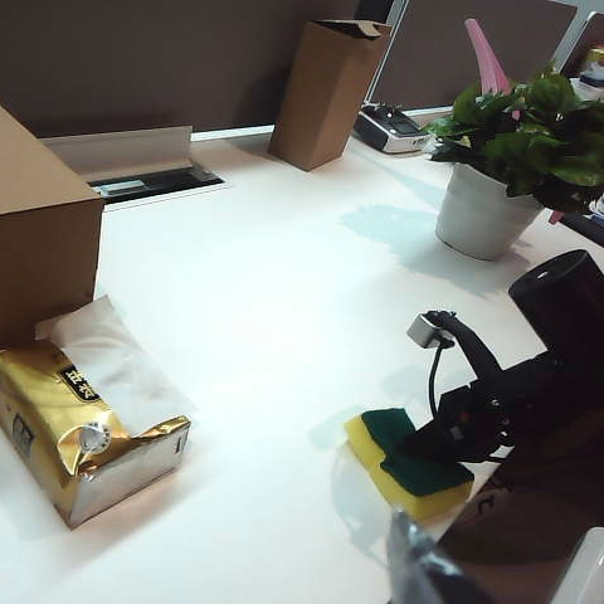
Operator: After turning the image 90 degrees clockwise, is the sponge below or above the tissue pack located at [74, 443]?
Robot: below
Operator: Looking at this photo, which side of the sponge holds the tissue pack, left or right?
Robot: left
